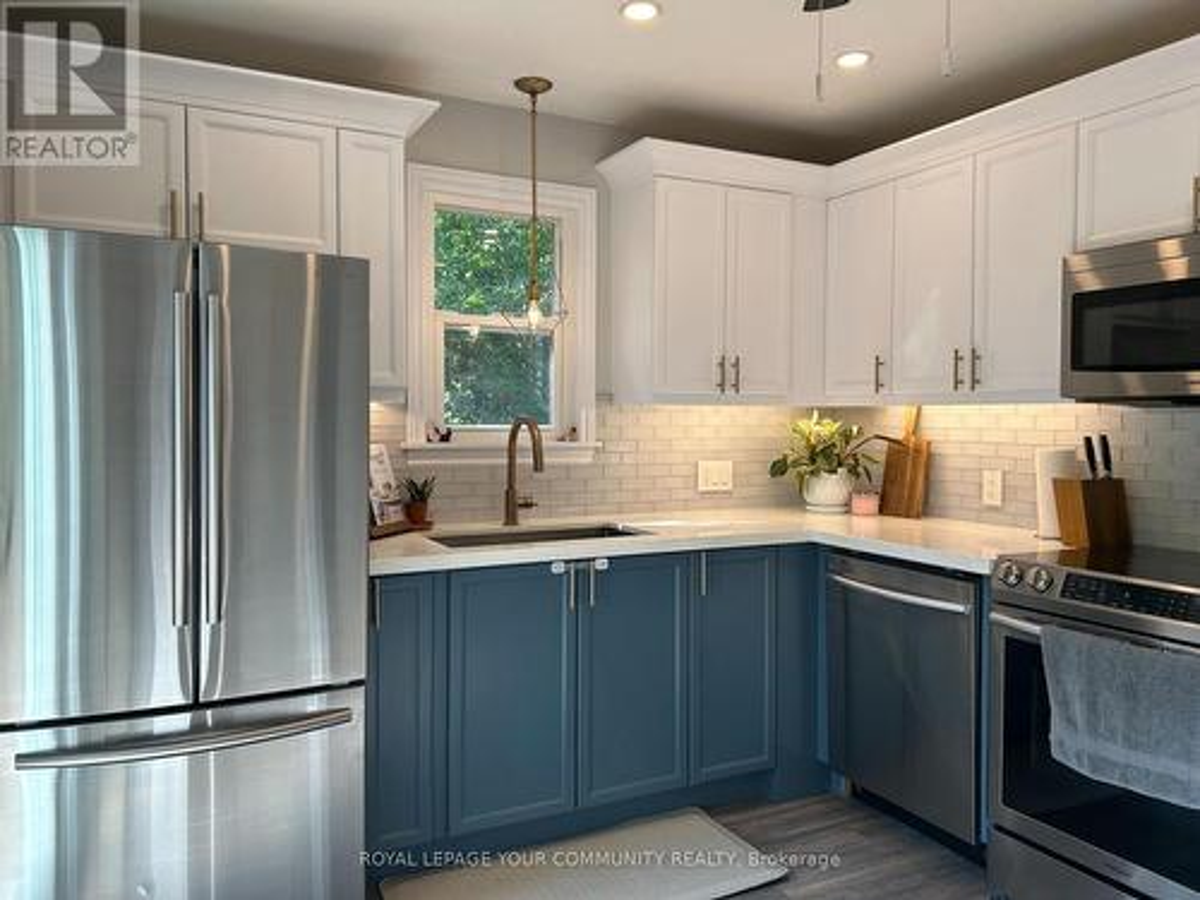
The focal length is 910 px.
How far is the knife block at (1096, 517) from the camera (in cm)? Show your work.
Endpoints: (1056, 513), (1128, 513)
Actual span ≈ 21.9 cm
Apparent span = 1128 - 1056 = 72 px
Distance = focal length × actual span / apparent span = 910 × 21.9 / 72 = 276.8 cm
